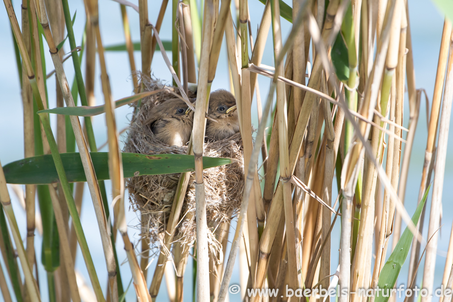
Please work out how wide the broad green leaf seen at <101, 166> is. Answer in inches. 0.7 in.
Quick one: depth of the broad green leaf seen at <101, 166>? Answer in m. 0.342 m.
